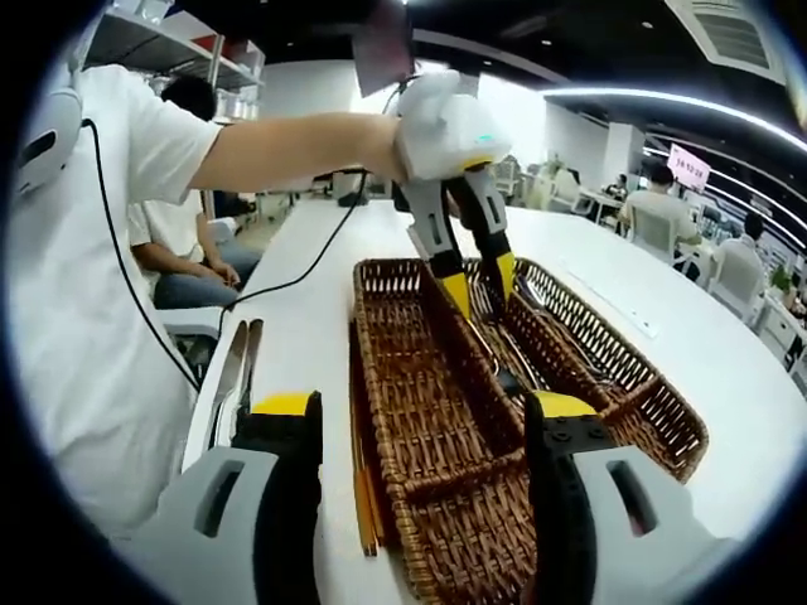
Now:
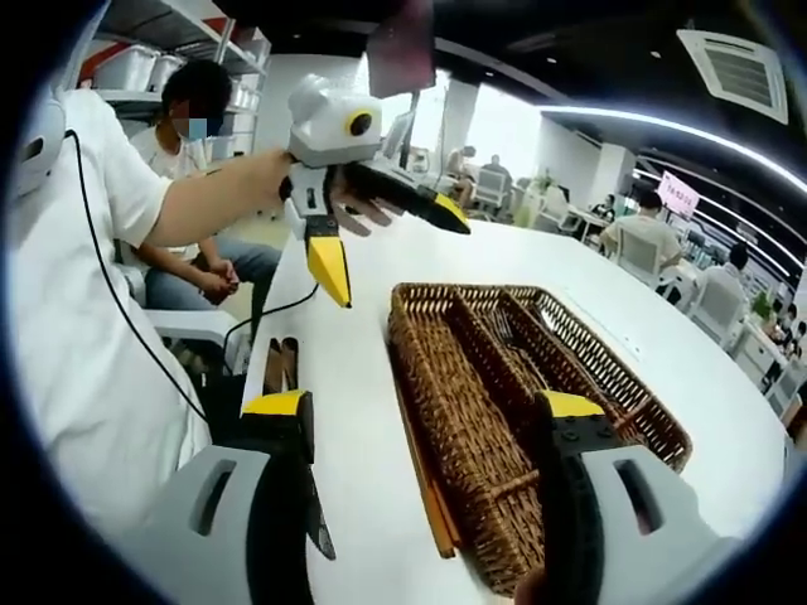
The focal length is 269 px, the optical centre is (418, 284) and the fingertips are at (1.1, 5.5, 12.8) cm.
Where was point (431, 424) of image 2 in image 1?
[376, 405]
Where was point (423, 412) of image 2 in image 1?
[370, 393]
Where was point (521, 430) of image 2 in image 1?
[485, 416]
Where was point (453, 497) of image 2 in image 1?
[382, 486]
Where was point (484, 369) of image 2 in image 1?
[450, 348]
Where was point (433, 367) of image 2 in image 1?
[391, 345]
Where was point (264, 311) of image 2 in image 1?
[241, 297]
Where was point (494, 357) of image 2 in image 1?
[462, 335]
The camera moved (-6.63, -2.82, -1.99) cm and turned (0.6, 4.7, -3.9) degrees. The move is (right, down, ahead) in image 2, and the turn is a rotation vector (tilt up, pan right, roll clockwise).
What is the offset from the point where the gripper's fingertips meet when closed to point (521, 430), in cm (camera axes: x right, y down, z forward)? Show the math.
In image 1: (485, 416)
Lens distortion: too large to triangulate
Depth by eye ~ 20.3 cm
Right of the camera ~ 9.3 cm
Down from the camera ~ 13.2 cm
From the fingertips = (right, down, depth) - fingertips = (9.3, 13.2, 20.3) - (1.1, 5.5, 12.8) = (8.2, 7.7, 7.5) cm
Between the fingers? no
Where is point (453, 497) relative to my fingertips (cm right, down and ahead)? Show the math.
In image 1: (382, 486)
Lens distortion: too large to triangulate
Depth by eye ~ 14.5 cm
Right of the camera ~ 2.5 cm
Down from the camera ~ 15.2 cm
From the fingertips = (right, down, depth) - fingertips = (2.5, 15.2, 14.5) - (1.1, 5.5, 12.8) = (1.4, 9.7, 1.7) cm
Between the fingers? no
